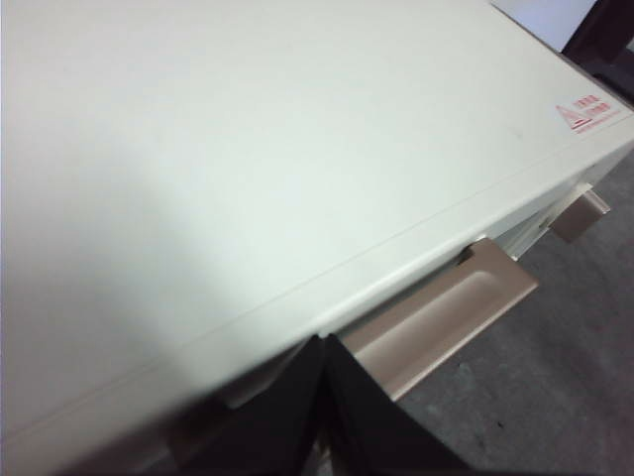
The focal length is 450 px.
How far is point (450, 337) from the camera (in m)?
0.145
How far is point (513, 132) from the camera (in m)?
0.203
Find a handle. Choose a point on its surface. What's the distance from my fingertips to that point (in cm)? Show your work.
Where the fingertips would meet: at (328, 346), depth ≈ 12.3 cm
Handle: at (446, 313), depth ≈ 15.1 cm
Forward = object depth - fingertip depth = 15.1 - 12.3 = 2.8 cm
Right of the fingertips ≈ 4.0 cm
Down from the fingertips ≈ -0.4 cm
Total distance = sqrt(forward^2 + right^2 + down^2) = sqrt(2.8^2 + 4.0^2 + (-0.4)^2) = 4.9 cm
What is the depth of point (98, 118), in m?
0.150
